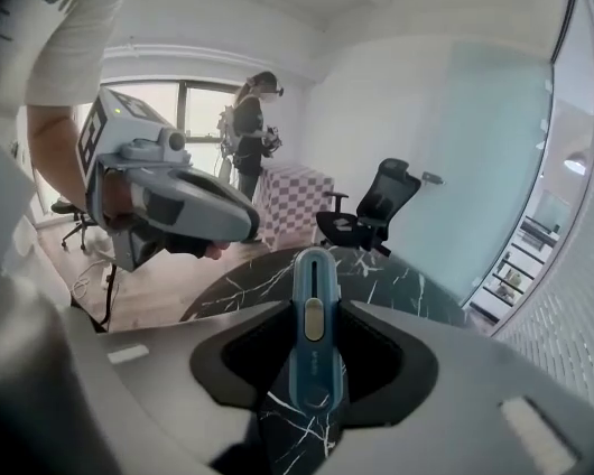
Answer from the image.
How far is the spot at pixel (471, 230) to the spot at pixel (462, 111) (centimetres)? A rough figure will do. Digits only. 107
What's the as-the-crow-flies distance from the spot at pixel (398, 70) to the spot at pixel (460, 119) (centimetres)? A rough figure will do. Digits only. 88
Which is nearest the camera out of the spot at pixel (363, 157) and the spot at pixel (471, 230)? spot at pixel (471, 230)
